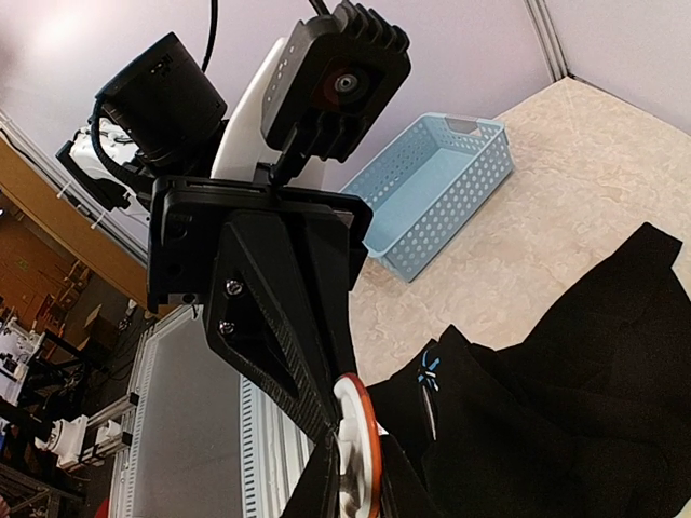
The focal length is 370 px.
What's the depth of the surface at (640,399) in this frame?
243mm, roughly.
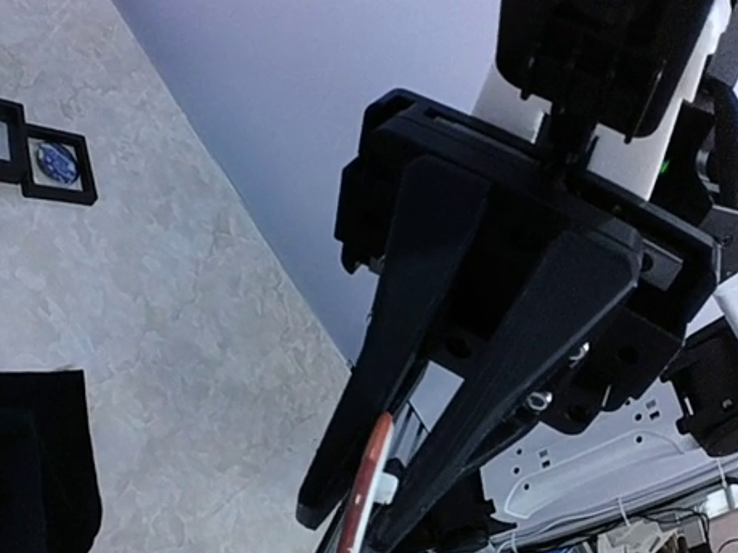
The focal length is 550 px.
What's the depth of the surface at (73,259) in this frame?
394mm, roughly.
